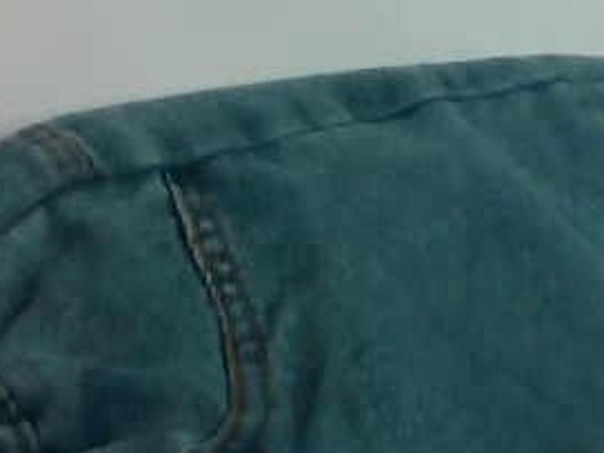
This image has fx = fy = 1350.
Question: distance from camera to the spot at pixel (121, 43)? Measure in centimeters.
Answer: 35.7 cm

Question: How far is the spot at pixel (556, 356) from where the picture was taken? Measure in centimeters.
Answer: 35.6 cm

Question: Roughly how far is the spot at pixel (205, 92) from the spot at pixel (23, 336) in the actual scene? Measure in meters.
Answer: 0.107 m

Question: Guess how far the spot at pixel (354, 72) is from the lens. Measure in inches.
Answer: 15.5 in

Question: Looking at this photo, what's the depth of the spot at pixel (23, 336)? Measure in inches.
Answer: 10.6 in

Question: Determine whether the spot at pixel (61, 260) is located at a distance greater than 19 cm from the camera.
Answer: yes

